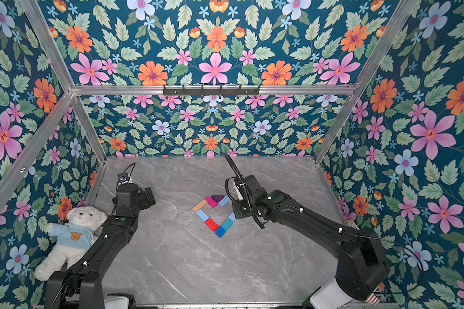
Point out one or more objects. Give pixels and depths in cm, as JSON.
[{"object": "red rectangular block", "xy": [211, 224], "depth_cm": 98.5}, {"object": "wooden block", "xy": [203, 203], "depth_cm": 102.9}, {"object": "magenta rectangular block", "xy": [210, 201], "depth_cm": 103.8}, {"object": "blue square block", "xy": [220, 231], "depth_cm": 94.8}, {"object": "black hook rail", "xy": [168, 89], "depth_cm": 93.2}, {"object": "white teddy bear blue shirt", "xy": [72, 237], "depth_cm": 84.9}]
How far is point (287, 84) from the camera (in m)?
0.948
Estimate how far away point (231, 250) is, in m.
0.907
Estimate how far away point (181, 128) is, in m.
1.123
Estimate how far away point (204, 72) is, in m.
0.905
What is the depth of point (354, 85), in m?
0.931
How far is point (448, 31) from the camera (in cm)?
62.0
